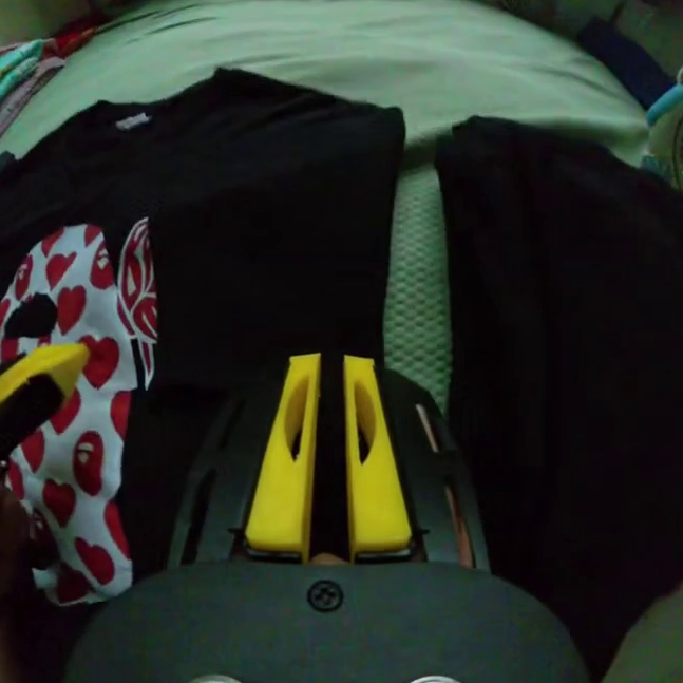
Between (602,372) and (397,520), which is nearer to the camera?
(397,520)

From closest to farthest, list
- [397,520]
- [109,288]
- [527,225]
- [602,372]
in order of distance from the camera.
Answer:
[397,520] → [602,372] → [527,225] → [109,288]

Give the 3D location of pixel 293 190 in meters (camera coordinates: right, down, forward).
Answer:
(-0.032, -0.103, 0.186)

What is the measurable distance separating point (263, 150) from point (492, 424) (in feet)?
0.822

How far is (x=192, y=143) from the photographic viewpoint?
0.734 feet

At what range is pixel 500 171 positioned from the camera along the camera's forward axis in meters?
0.138

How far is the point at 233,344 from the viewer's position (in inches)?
6.76

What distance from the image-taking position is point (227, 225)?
0.603ft

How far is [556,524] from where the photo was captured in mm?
84

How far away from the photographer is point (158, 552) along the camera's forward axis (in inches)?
5.32

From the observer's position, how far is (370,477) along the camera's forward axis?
0.070 m

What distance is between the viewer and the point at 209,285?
7.02 inches

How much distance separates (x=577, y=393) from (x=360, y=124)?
0.240m

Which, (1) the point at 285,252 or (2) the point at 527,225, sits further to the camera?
(1) the point at 285,252

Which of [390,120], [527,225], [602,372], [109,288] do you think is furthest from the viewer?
[390,120]

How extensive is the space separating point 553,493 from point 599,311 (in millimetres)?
87

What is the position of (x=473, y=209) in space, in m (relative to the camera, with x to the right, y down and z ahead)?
(0.072, -0.074, 0.147)

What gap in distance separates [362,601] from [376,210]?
19.8 centimetres

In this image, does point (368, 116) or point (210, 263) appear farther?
point (368, 116)

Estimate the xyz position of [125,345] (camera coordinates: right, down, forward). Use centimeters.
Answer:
(-15.2, -0.1, 17.5)

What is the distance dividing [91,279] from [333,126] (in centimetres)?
22.7

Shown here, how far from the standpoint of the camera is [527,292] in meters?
0.124

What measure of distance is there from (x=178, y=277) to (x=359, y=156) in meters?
0.150
